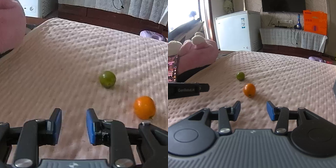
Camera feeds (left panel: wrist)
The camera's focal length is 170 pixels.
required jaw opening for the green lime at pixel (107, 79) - 2.9 cm
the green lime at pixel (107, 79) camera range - 26.8 cm
